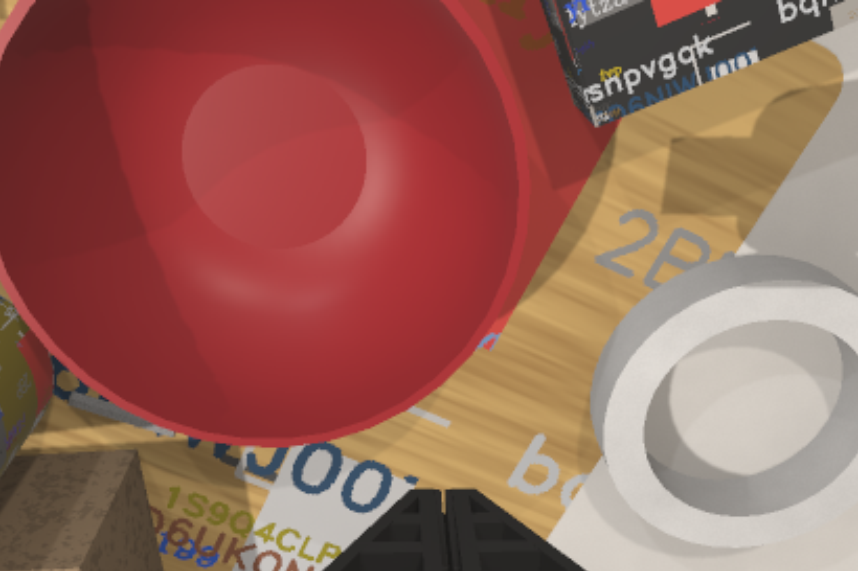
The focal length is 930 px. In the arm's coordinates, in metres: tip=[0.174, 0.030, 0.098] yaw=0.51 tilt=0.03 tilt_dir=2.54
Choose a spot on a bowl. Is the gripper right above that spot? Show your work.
Bowl: at (252, 203)
Where the gripper would land: (422, 265)
Error right in the image: about -0.055 m
Error up in the image: about 0.016 m
Image right, in the arm's axes = (cos(yaw), sin(yaw)) = (cos(0.51), sin(0.51)) = (0.873, 0.488)
Image up, in the arm's axes = (-sin(yaw), cos(yaw)) = (-0.488, 0.873)
Move = error right * image right + error up * image up = -0.055 * (0.873, 0.488) + 0.016 * (-0.488, 0.873) = (-0.056, -0.013) m
Target = tip + move = (0.174, 0.030) + (-0.056, -0.013) = (0.118, 0.017) m
Length of the move = sqrt((-0.056)^2 + (-0.013)^2) = 0.057 m
Lined up (within 0.02 m)? 0.057 >= 0.02, so no
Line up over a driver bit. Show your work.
Driver bit: at (114, 413)
Where the gripper would land: (422, 265)
Error right in the image: about -0.111 m
Error up in the image: about -0.061 m
Image right, in the arm's axes = (cos(yaw), sin(yaw)) = (cos(0.51), sin(0.51)) = (0.873, 0.488)
Image up, in the arm's axes = (-sin(yaw), cos(yaw)) = (-0.488, 0.873)
Move = error right * image right + error up * image up = -0.111 * (0.873, 0.488) + (-0.061) * (-0.488, 0.873) = (-0.067, -0.107) m
Target = tip + move = (0.174, 0.030) + (-0.067, -0.107) = (0.107, -0.077) m
Length of the move = sqrt((-0.067)^2 + (-0.107)^2) = 0.126 m
Lined up before moving (within 0.02 m)? 0.126 >= 0.02, so no
